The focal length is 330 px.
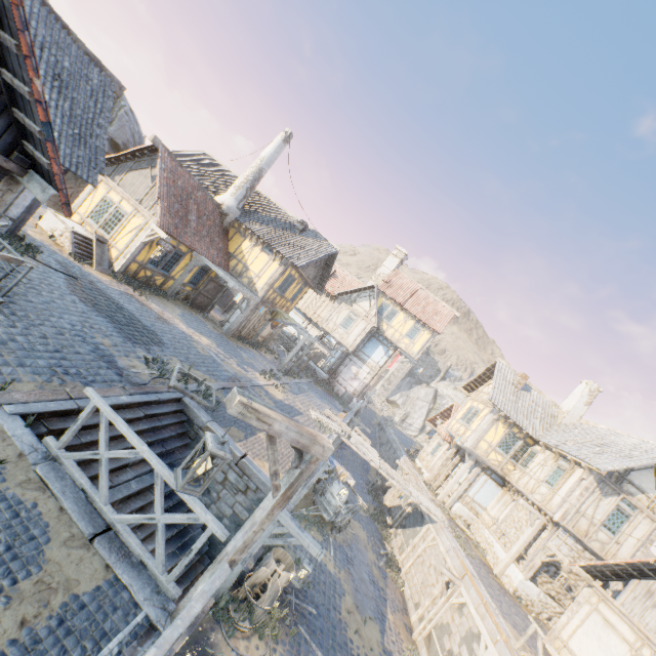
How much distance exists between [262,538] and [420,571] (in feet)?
37.8

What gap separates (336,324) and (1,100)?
26134 millimetres

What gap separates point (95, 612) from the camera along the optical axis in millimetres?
3678

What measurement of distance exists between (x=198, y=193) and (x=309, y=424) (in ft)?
43.7

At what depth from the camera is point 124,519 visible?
4.50 metres

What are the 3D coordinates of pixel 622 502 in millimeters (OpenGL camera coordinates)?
(13884, -8234, -15453)

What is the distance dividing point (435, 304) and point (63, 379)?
28455 mm

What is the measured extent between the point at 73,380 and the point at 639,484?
22.8 meters

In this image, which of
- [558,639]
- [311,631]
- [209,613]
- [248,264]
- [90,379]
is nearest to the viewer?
[90,379]

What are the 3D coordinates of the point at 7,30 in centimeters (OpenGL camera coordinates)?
(-344, 320, -352)

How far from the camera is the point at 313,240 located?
22031 mm

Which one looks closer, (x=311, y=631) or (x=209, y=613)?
(x=209, y=613)

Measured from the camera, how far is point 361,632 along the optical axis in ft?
37.4

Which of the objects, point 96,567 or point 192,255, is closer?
point 96,567

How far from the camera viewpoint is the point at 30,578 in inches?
139

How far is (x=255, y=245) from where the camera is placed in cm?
2044

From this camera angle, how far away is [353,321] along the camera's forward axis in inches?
1158

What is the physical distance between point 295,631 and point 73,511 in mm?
8204

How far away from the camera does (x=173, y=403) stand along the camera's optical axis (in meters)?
9.07

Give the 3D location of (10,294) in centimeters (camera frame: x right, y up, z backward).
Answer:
(-749, 79, -775)

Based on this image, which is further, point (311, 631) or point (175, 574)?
point (311, 631)

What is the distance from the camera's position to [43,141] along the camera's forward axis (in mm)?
4227

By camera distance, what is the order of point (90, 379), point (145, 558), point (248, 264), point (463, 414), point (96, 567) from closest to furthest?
point (96, 567) < point (145, 558) < point (90, 379) < point (248, 264) < point (463, 414)
